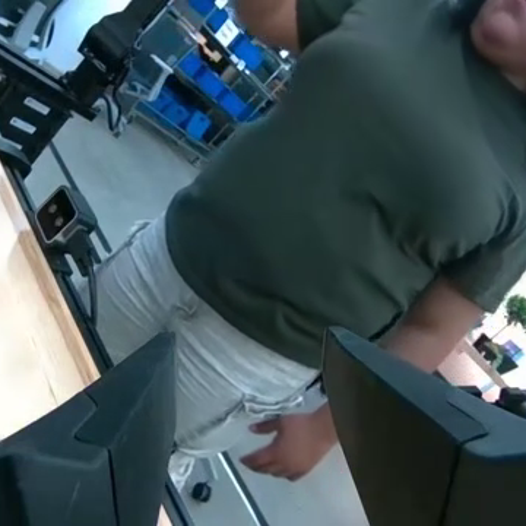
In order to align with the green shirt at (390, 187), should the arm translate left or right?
It's right for the green shirt at (390, 187).
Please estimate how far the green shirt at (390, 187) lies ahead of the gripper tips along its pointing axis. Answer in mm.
385 millimeters ahead.
